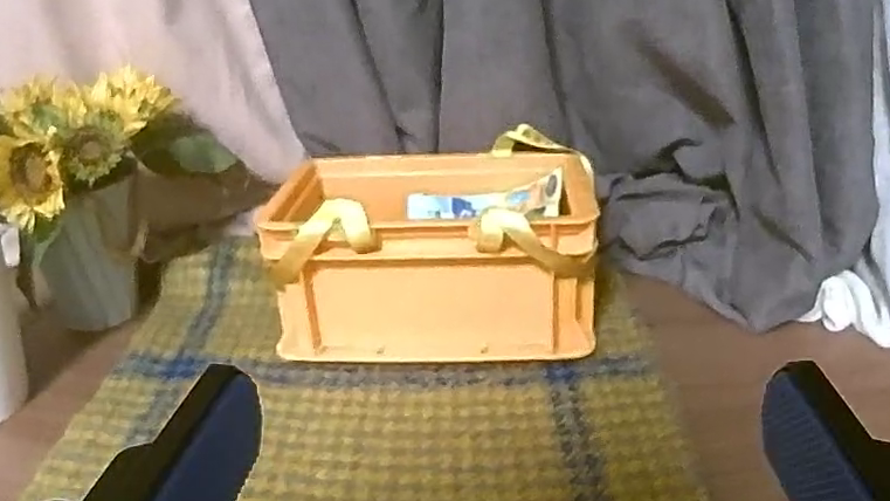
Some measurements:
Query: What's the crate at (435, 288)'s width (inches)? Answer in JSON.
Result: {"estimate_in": 11.3}
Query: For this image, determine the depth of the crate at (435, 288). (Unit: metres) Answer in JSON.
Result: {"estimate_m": 0.607}
